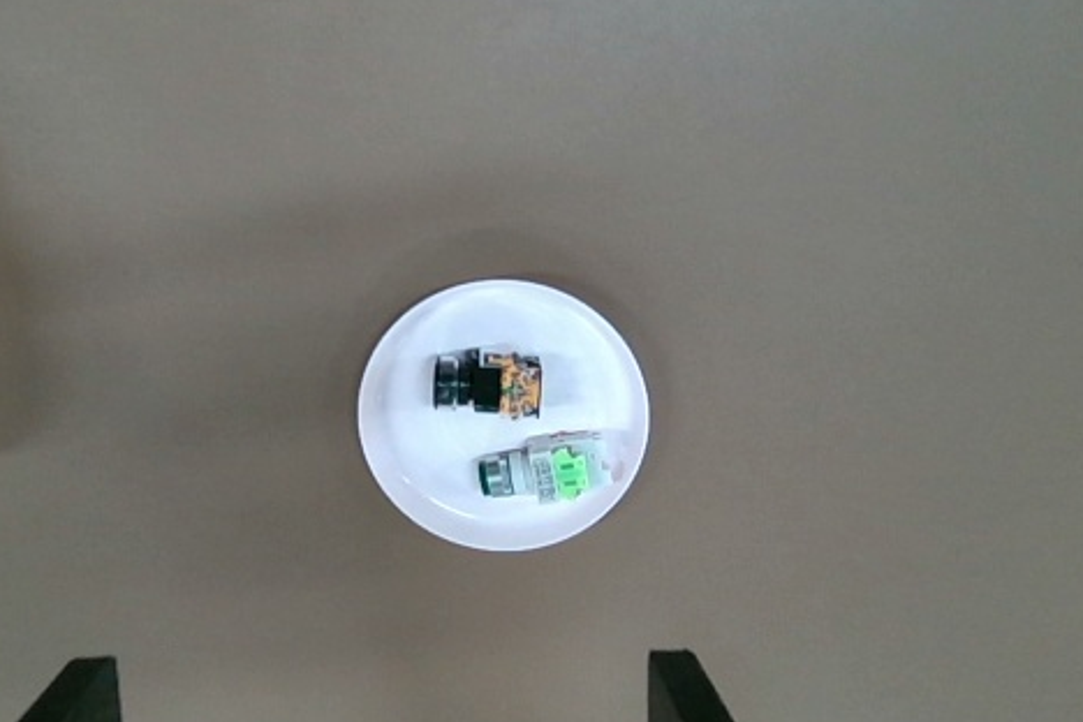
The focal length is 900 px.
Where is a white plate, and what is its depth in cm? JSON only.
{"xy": [420, 445], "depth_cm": 59.0}
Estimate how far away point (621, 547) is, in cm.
60.7
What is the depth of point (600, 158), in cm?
53.4
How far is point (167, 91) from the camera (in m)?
0.545
